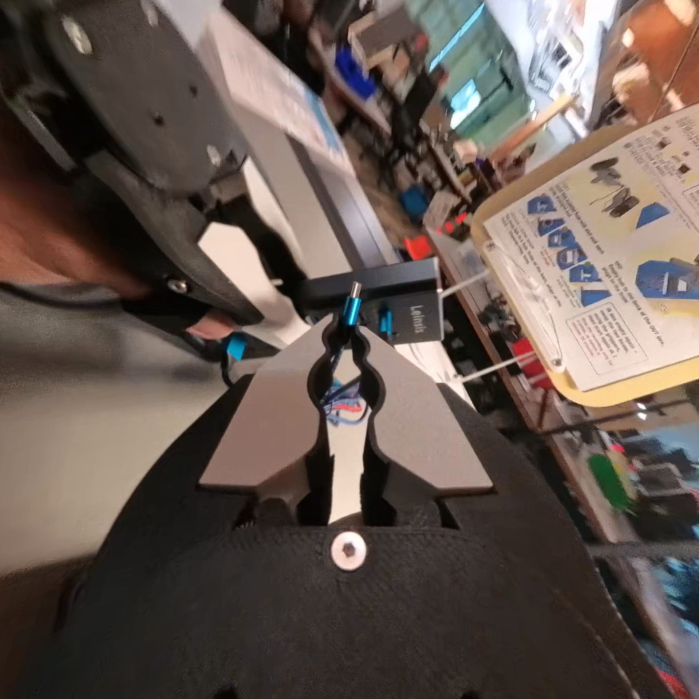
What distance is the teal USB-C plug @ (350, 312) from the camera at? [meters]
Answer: about 0.138 m
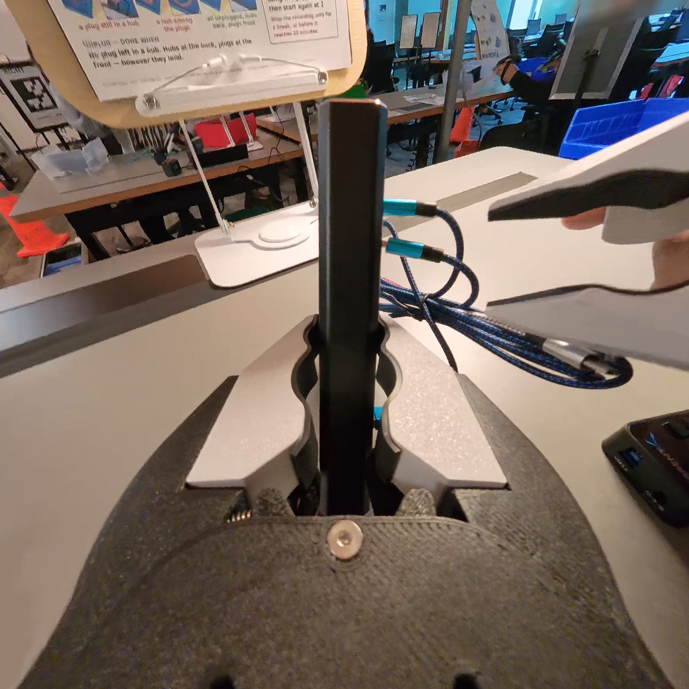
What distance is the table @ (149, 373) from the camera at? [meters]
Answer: about 0.255 m
